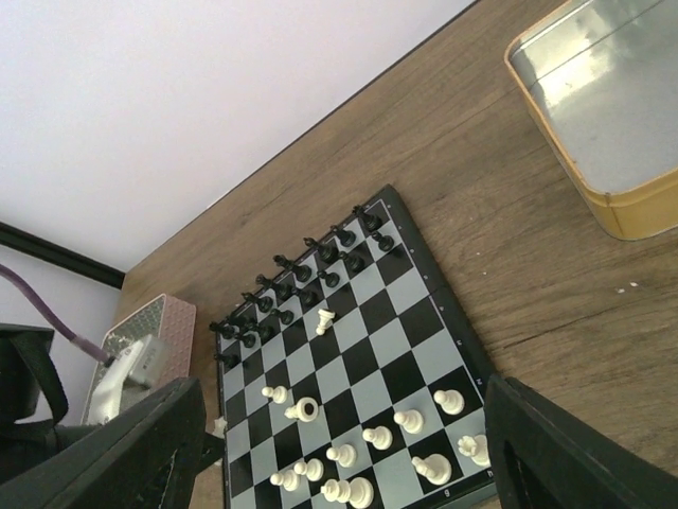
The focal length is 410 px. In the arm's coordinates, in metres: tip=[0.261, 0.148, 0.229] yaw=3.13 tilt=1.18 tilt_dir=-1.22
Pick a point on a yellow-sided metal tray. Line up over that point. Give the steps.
Yellow-sided metal tray: pixel (604, 118)
Where the gripper would land: (591, 484)
Error right in the picture ≈ 0.088 m
Error up in the picture ≈ 0.246 m
Picture right, in the arm's axes = (cos(yaw), sin(yaw)) = (cos(3.13), sin(3.13)) = (-1.000, 0.012)
Picture up, in the arm's axes = (-sin(yaw), cos(yaw)) = (-0.012, -1.000)
Move = error right · picture right + error up · picture up = 0.088 · (-1.000, 0.012) + 0.246 · (-0.012, -1.000) = (-0.091, -0.245) m
New position = tip + move = (0.261, 0.148) + (-0.091, -0.245) = (0.170, -0.097) m
Distance to move = √((-0.091)² + (-0.245)²) = 0.261 m
Lined up before moving (within 0.02 m)? 0.261 ≥ 0.02, so no
